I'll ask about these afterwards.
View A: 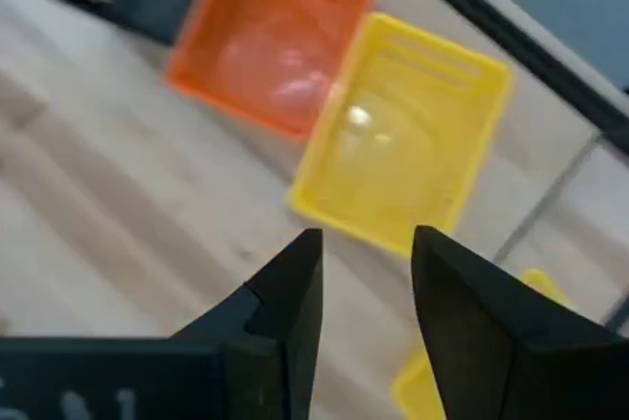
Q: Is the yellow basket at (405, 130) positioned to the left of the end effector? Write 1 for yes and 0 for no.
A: 0
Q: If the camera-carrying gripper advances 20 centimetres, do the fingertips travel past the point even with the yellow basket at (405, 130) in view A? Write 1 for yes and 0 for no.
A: 0
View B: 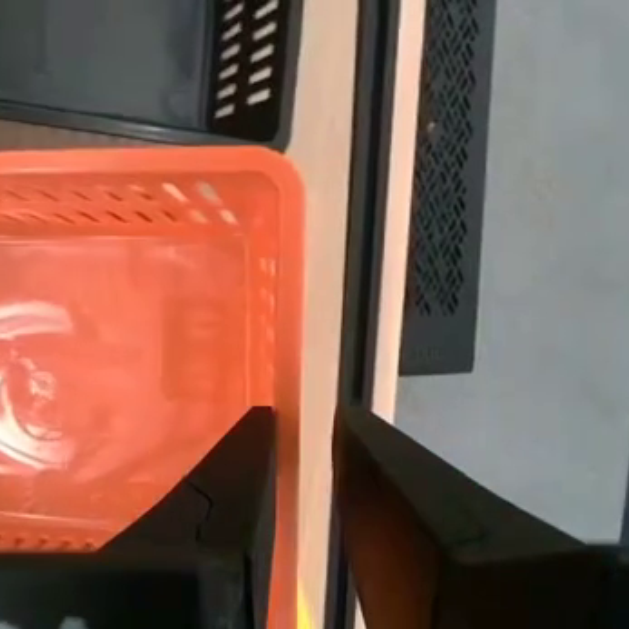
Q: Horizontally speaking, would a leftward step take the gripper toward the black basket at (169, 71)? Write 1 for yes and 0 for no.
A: 1
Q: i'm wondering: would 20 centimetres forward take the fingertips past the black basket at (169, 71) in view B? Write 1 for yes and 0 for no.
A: 1
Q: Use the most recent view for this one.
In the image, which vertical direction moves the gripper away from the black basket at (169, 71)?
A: down
